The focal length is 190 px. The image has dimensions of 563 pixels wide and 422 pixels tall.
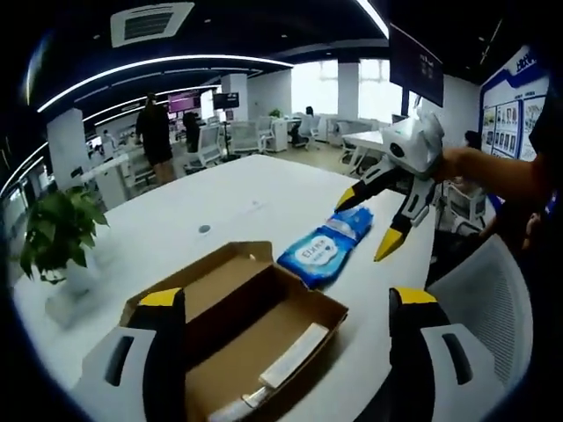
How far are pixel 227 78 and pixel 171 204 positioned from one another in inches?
261.48

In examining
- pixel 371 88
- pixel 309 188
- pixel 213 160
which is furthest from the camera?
pixel 371 88

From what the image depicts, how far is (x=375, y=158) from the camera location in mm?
2400

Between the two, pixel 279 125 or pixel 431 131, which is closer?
pixel 431 131

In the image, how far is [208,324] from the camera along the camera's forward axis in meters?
0.231

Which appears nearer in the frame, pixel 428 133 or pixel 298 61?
pixel 428 133

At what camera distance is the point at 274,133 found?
4079 millimetres

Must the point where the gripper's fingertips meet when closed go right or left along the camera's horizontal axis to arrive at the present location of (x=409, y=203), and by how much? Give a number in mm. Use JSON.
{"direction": "right", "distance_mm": 157}

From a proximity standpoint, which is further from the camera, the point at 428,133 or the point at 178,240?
the point at 178,240

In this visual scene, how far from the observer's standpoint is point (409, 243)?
0.463m

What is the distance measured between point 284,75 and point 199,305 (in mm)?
6617

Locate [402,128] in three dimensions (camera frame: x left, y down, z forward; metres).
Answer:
(-0.140, -0.099, 0.181)

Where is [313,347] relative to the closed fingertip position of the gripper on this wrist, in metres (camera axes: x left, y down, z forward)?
(-0.037, 0.139, 0.077)

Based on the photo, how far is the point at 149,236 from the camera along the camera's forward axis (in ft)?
1.635

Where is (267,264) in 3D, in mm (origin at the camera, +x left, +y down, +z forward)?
(35, 96, 316)

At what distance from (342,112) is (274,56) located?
2.607 m

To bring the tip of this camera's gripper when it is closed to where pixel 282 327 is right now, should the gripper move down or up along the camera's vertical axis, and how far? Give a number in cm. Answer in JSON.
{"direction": "down", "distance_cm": 16.0}

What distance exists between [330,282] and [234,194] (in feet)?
1.746

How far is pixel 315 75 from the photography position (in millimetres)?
4475

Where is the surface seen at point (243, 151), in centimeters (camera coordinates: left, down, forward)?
(76.9, -99.1, 302.7)

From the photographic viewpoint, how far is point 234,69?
456.5cm

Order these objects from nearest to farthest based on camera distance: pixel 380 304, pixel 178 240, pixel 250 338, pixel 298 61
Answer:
pixel 250 338 < pixel 380 304 < pixel 178 240 < pixel 298 61

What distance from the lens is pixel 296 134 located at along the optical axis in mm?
4676

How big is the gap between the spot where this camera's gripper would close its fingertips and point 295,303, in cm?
23.8

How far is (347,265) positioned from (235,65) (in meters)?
6.410

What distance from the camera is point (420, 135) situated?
0.538 feet

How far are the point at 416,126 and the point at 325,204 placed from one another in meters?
0.503
